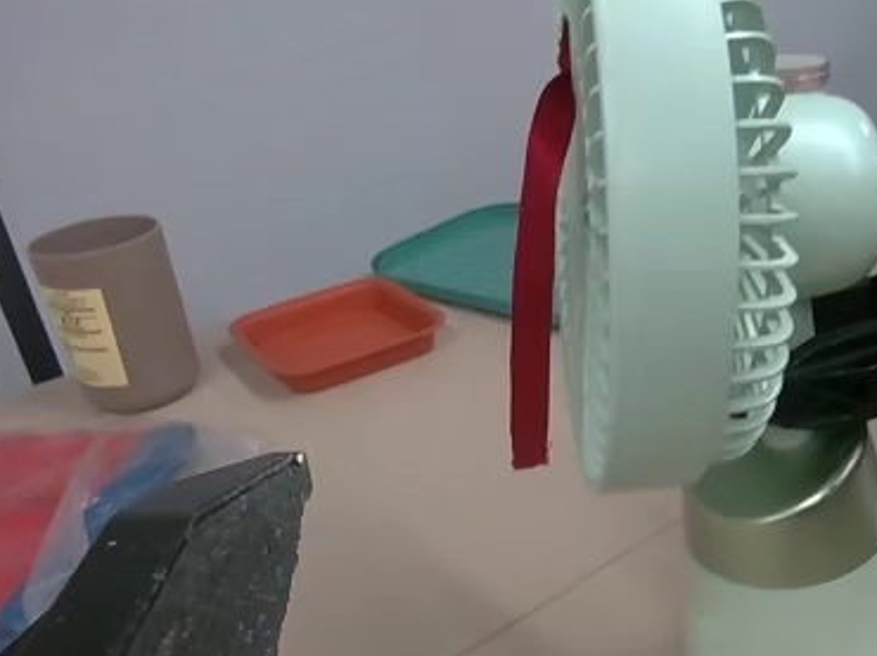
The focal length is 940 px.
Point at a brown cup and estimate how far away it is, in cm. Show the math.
Location: (105, 268)
Endpoints: (60, 331), (181, 297)
Size in the image = sqrt((181 - 60)^2 + (331 - 297)^2) = 126 px
Real size ≈ 6.5 cm
Distance = focal length * real size / size in the image = 940 * 6.5 / 126 = 48.5 cm
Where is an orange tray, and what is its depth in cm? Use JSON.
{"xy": [373, 339], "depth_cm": 57.9}
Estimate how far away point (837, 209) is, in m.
0.214
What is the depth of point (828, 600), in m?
0.270
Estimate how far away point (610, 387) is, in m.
0.182
